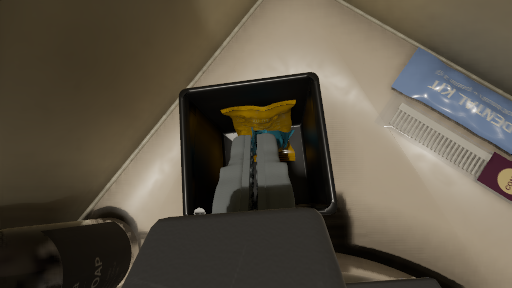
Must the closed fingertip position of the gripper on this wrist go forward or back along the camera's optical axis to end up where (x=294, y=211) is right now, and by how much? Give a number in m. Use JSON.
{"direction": "back", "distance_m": 0.120}

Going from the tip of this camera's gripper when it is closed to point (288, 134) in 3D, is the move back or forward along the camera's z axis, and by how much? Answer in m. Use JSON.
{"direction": "forward", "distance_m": 0.048}

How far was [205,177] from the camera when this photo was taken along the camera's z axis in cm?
18.8

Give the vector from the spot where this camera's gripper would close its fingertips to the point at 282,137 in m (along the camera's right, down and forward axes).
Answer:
(0.019, -0.006, 0.028)

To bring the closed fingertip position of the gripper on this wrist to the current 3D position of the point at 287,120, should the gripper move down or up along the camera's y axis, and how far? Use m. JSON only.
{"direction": "up", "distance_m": 0.020}

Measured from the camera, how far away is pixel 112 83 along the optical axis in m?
0.192

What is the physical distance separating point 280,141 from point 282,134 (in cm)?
1.1

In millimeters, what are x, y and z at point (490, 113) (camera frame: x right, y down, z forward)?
(193, -25, 228)

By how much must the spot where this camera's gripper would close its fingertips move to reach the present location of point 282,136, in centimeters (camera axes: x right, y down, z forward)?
(1.9, -0.7, 2.8)

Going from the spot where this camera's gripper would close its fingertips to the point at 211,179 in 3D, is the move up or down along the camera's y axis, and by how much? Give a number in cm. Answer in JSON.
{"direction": "down", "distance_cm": 2.4}

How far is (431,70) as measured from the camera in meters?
0.246

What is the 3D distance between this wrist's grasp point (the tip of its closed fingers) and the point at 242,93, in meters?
0.034

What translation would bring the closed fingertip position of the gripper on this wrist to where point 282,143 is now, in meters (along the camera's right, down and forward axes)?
(0.019, -0.002, 0.022)

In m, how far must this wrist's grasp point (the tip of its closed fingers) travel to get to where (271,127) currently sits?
0.052

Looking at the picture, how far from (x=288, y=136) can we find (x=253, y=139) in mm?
71

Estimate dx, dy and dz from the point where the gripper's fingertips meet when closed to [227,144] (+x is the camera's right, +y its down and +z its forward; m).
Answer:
(-0.026, -0.001, 0.086)

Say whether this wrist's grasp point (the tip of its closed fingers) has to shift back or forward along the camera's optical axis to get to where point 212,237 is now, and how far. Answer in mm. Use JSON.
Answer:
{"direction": "back", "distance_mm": 124}

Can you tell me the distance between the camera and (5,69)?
0.433 feet

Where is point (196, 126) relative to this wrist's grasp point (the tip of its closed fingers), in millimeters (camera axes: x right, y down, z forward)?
(-38, -13, 12)
